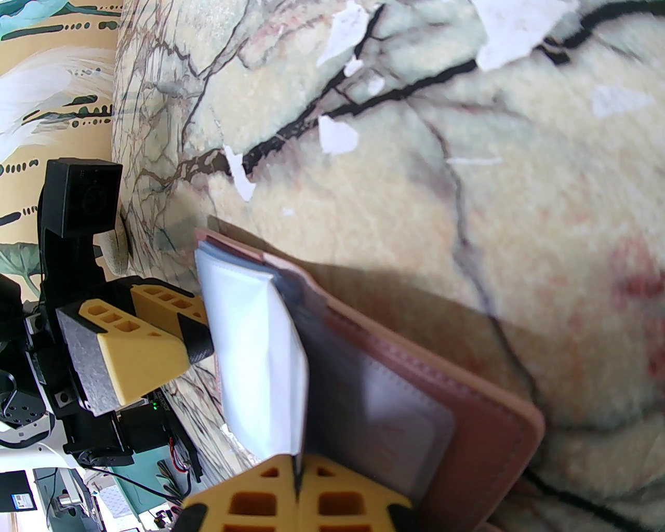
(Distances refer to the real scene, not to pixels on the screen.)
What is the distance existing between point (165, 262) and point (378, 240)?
0.21 metres

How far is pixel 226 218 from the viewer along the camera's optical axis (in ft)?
0.49

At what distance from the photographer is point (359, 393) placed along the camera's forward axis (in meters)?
0.08

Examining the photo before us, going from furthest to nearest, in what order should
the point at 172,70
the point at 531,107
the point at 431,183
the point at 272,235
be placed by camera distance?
the point at 172,70, the point at 272,235, the point at 431,183, the point at 531,107

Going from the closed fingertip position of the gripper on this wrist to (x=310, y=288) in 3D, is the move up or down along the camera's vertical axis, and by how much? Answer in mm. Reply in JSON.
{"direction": "up", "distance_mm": 43}

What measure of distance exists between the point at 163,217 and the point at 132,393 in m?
0.14

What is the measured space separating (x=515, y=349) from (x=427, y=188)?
3.7 cm

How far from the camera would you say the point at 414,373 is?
0.222 ft

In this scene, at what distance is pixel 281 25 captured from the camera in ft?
0.31

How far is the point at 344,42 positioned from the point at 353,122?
0.02 meters

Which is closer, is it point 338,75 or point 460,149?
point 460,149

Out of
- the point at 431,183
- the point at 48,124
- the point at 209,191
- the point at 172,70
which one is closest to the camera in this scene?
the point at 431,183

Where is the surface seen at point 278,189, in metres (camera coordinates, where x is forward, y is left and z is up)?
(0.112, 0.007, 0.026)

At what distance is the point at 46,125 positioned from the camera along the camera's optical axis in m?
0.46

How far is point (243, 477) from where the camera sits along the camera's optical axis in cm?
7.0

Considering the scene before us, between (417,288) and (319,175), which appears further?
(319,175)

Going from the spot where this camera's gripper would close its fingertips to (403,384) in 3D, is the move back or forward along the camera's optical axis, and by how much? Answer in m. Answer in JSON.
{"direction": "back", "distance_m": 0.020}

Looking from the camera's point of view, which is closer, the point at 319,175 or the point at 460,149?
the point at 460,149

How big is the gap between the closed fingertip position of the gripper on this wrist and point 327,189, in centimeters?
7.0

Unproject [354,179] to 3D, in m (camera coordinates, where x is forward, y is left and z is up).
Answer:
(0.084, -0.013, 0.022)

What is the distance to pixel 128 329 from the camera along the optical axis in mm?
147

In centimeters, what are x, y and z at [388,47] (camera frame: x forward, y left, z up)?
(6.6, -2.0, 5.1)

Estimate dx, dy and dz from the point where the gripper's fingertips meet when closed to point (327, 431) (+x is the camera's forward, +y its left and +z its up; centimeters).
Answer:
(0.1, -0.5, 0.3)

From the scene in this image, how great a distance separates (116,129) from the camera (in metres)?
0.43

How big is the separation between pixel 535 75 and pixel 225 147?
0.405 feet

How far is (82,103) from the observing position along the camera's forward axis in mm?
495

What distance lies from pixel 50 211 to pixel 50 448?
0.30 meters
